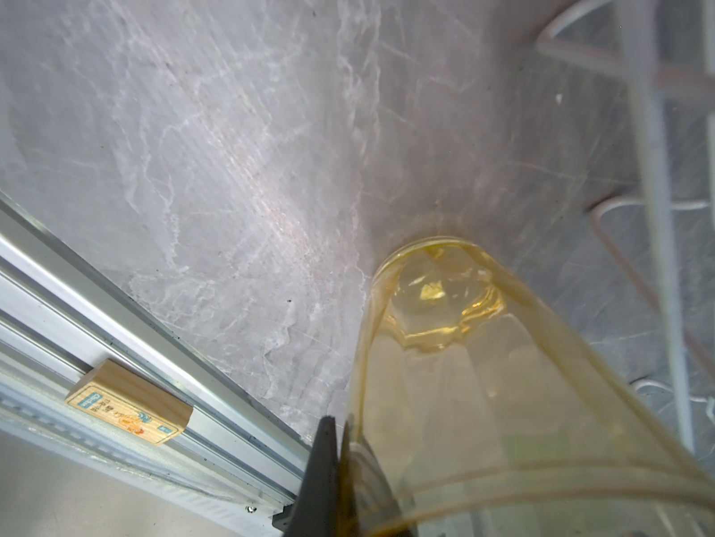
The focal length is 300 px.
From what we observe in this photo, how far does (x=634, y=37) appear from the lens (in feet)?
0.327

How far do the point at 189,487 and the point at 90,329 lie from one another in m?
0.166

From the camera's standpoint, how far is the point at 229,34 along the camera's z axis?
3.65 inches

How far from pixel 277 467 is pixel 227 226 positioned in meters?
0.210

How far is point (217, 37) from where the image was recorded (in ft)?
0.305

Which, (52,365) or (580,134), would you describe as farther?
(52,365)

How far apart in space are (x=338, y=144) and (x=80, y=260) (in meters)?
0.133

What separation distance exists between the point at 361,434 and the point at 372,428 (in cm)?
1.2

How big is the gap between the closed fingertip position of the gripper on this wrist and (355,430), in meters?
0.008

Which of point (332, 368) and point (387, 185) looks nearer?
point (387, 185)

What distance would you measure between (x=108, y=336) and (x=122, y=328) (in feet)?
0.042

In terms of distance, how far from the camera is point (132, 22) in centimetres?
8.9

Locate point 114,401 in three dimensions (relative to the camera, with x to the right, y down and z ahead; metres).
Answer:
(-0.137, 0.070, 0.170)

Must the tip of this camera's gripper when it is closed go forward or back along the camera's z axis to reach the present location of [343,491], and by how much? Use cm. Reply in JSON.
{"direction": "back", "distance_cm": 3.0}

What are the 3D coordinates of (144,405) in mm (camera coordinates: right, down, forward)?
(-124, 75, 176)

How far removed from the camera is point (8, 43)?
0.090m

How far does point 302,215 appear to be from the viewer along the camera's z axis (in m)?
0.128

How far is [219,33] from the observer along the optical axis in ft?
0.303

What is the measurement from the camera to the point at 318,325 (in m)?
0.163

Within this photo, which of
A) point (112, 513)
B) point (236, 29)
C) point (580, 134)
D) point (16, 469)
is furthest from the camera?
point (112, 513)

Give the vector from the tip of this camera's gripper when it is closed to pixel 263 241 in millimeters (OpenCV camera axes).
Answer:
(-40, -59, 38)

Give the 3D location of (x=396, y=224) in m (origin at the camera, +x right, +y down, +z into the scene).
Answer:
(0.017, -0.018, 0.133)

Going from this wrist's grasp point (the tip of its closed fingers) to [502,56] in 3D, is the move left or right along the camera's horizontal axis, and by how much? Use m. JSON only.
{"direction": "right", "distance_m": 0.051}

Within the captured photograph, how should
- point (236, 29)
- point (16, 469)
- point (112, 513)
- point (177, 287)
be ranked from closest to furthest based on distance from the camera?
1. point (236, 29)
2. point (177, 287)
3. point (16, 469)
4. point (112, 513)

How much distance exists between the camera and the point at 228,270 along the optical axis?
14.1cm

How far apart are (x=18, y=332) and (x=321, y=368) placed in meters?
0.160

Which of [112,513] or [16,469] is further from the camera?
[112,513]
